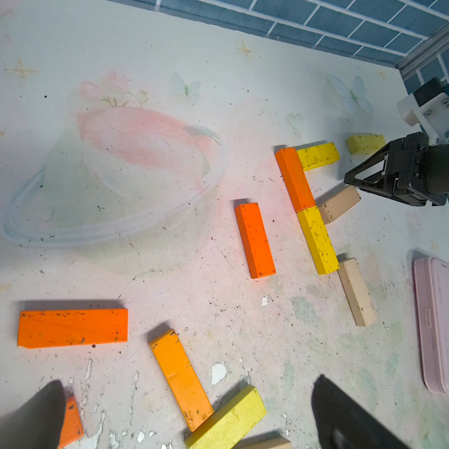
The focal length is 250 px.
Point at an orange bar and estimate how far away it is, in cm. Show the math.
Position in the image: (167, 348)
Edge pixels: (169, 386), (195, 373)
Apparent size = √((195 - 169)² + (386 - 373)²) = 29 px
Real size ≈ 2.7 cm
Depth = focal length × real size / apparent size = 250 × 2.7 / 29 = 23.3 cm
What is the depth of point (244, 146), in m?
0.357
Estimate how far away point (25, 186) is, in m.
0.244
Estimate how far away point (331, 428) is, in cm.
7.9
